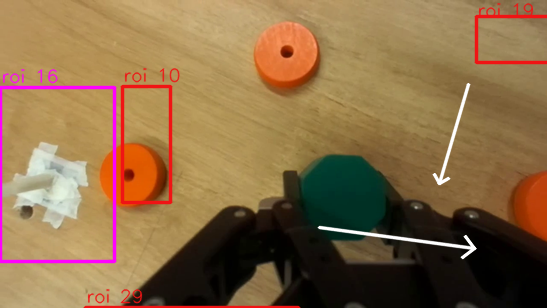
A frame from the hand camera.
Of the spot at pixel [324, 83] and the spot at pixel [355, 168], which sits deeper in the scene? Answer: Farther: the spot at pixel [324, 83]
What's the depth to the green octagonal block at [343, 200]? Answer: Looks like 0.14m.
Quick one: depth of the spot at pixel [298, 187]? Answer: I'd say 0.14m.
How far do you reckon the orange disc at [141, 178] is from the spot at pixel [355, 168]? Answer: Close to 0.12m.
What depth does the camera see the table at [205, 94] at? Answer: It's 0.19m away.
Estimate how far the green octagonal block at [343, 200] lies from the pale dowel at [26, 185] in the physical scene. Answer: That's roughly 0.17m.
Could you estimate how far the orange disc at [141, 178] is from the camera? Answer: Around 0.18m.
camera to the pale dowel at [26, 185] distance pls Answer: I'd say 0.17m.
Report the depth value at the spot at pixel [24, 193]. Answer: Close to 0.19m.
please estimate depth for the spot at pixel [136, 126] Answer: About 0.19m.
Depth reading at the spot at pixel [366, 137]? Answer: About 0.18m.
